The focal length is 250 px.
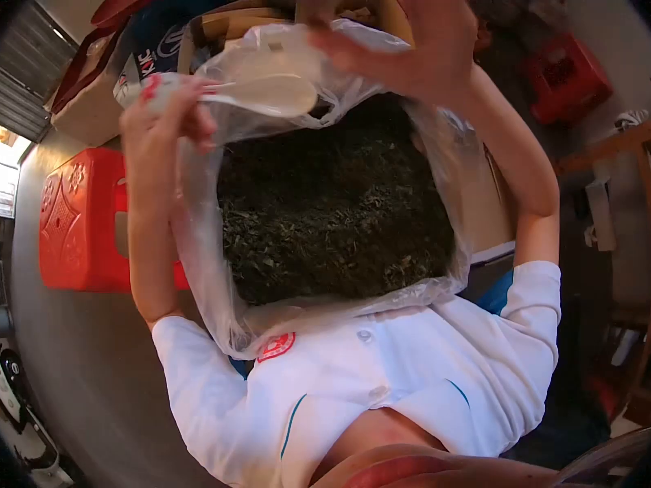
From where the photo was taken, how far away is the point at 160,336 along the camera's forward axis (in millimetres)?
249

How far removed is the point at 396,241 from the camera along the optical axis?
25.0cm

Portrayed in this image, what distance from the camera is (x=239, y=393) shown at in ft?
0.654

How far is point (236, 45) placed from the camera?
0.153 metres

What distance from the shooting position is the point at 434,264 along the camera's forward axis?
258 mm

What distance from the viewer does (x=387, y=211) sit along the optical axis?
0.266 m

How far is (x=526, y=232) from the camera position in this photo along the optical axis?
0.218 metres
